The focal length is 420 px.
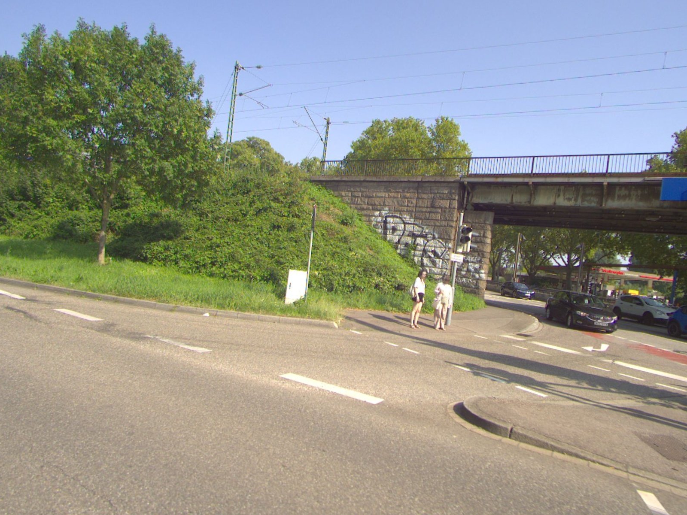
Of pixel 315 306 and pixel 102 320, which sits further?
pixel 315 306

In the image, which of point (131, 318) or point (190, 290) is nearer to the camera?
point (131, 318)

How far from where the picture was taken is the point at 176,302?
35.9 ft

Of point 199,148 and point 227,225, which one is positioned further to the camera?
point 227,225

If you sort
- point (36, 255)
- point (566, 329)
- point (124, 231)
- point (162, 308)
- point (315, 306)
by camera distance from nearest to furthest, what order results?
point (162, 308) < point (315, 306) < point (566, 329) < point (36, 255) < point (124, 231)

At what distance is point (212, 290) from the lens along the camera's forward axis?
41.0 feet

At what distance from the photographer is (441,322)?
12.5 metres

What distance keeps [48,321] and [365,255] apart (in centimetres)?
1259

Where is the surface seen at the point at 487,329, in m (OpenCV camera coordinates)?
(4.79, 2.30, 13.72)

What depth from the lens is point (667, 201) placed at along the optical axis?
17.8 meters

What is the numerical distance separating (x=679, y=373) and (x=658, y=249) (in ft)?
193

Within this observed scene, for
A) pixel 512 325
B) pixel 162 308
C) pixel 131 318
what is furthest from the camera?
pixel 512 325

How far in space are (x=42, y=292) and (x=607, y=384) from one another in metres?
13.3

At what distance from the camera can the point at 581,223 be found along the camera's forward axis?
26405 millimetres

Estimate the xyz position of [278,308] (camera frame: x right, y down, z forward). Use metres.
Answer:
(-1.71, 1.30, 11.24)

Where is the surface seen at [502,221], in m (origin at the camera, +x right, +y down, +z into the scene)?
(10.48, -2.27, 27.37)

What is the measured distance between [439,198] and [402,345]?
1480 cm

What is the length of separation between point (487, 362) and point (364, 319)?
480 cm

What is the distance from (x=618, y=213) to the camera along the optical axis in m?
21.8

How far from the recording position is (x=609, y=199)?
19.0 m

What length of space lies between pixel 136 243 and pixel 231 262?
18.6 feet

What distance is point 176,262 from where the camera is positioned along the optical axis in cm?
1722

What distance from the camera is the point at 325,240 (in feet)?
67.0
